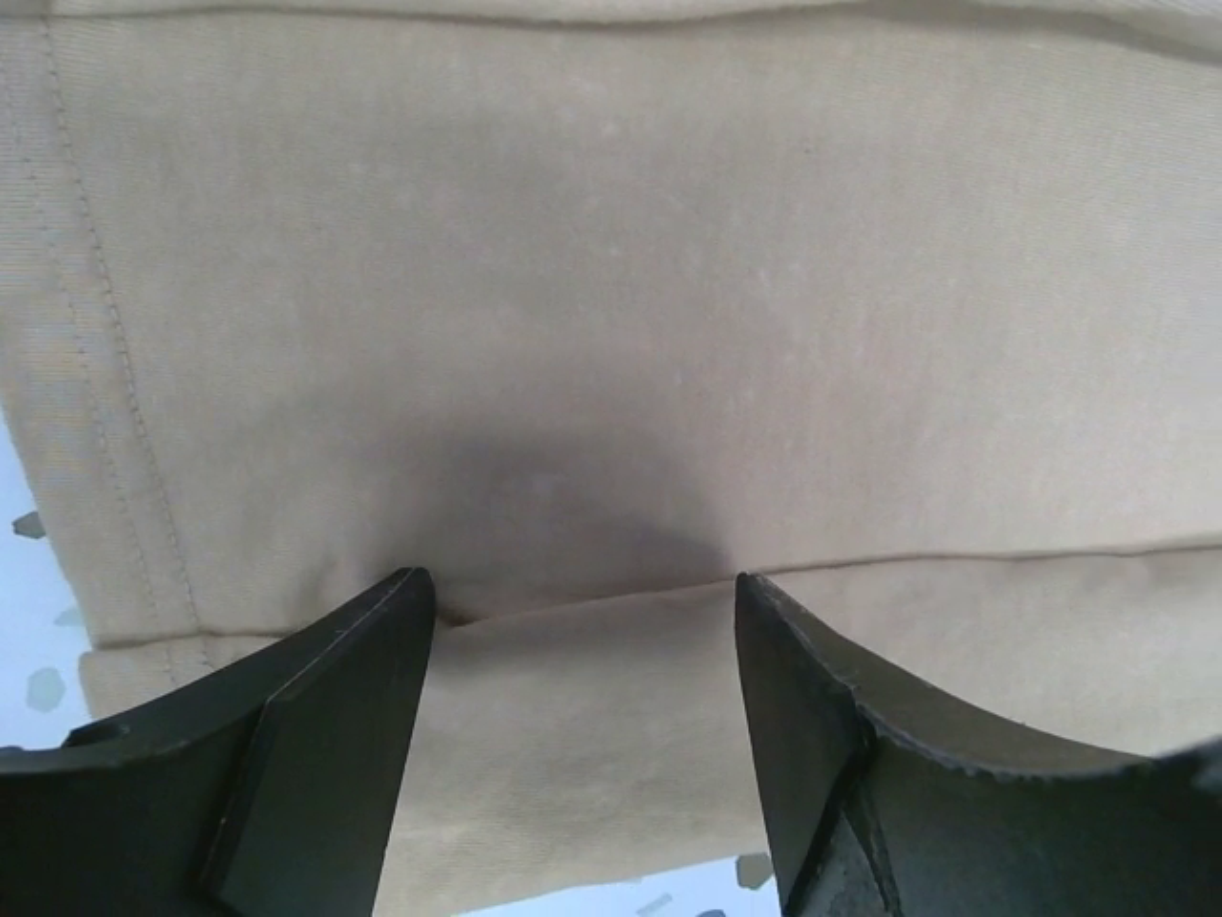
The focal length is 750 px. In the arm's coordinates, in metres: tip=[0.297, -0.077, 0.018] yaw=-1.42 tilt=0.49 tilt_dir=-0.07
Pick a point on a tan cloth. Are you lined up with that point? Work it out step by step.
Tan cloth: pixel (554, 316)
Spot straight below the gripper: (579, 569)
Gap right in the image ≈ -0.004 m
Gap up in the image ≈ 0.052 m
Image right, in the arm's axes = (cos(yaw), sin(yaw)) = (cos(-1.42), sin(-1.42)) = (0.150, -0.989)
Image up, in the arm's axes = (-sin(yaw), cos(yaw)) = (0.989, 0.150)
Move = gap right × image right + gap up × image up = -0.004 × (0.150, -0.989) + 0.052 × (0.989, 0.150) = (0.051, 0.012) m
New position = tip + move = (0.297, -0.077) + (0.051, 0.012) = (0.348, -0.065) m
Length of the move = √(0.051² + 0.012²) = 0.052 m
Lined up (within 0.02 m)? 0.052 ≥ 0.02, so no
